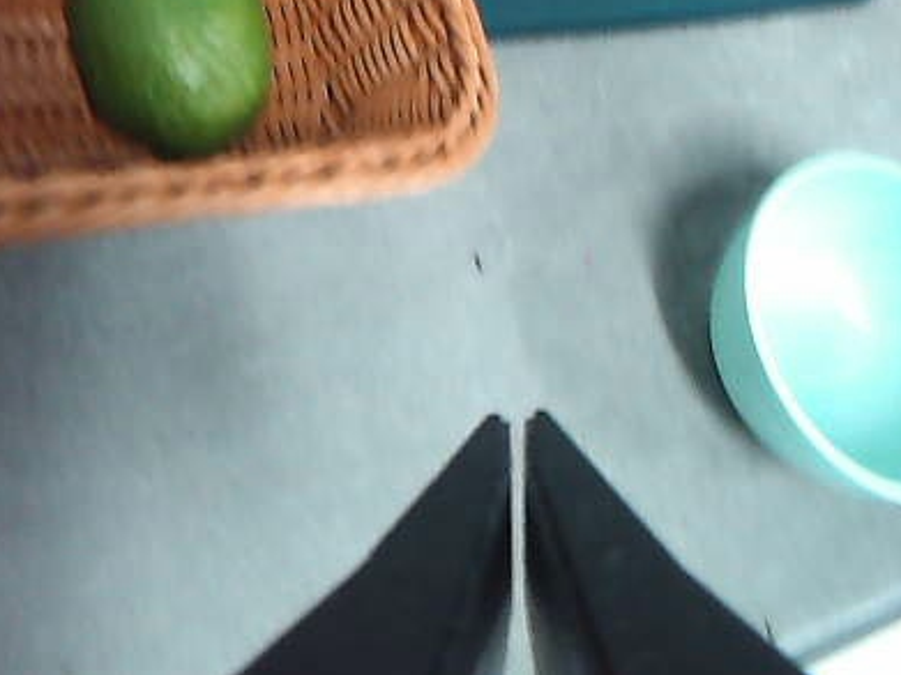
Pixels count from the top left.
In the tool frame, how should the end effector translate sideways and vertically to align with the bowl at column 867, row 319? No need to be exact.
You'd move 14cm right and 12cm down.

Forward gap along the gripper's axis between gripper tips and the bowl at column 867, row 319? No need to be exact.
I'd say 27cm.

